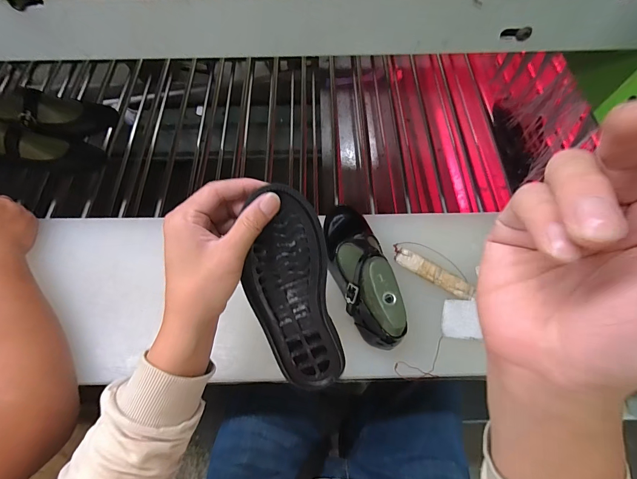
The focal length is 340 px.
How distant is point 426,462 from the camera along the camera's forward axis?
505mm

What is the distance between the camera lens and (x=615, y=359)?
145 millimetres

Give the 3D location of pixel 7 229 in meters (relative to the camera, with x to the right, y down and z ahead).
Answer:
(-0.432, -0.014, 0.475)

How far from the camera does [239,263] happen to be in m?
0.307

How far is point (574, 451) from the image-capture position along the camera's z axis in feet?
0.606

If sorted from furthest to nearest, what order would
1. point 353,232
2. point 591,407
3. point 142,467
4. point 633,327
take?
point 353,232 > point 142,467 > point 591,407 > point 633,327

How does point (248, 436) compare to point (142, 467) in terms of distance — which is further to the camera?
point (248, 436)

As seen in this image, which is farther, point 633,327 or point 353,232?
point 353,232

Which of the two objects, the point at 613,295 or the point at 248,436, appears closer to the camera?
the point at 613,295

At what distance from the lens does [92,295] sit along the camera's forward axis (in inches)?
18.54

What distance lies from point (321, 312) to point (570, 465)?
0.220m

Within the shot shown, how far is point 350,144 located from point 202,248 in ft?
2.521

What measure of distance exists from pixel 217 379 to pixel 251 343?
61 mm

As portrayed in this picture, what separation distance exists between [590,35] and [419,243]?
0.936 ft

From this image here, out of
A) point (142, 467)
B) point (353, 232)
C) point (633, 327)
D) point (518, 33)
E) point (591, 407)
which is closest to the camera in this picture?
point (633, 327)

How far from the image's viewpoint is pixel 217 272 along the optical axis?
29.5 centimetres

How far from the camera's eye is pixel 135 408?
0.292 metres

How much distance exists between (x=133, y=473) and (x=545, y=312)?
1.097ft

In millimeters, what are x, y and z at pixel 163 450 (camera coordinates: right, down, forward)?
(-137, 187, 300)

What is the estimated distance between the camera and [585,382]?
0.156m

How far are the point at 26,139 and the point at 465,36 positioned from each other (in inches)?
28.58

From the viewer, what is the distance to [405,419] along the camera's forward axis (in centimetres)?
56.5

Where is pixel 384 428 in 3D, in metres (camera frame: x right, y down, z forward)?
(0.109, 0.312, 0.565)
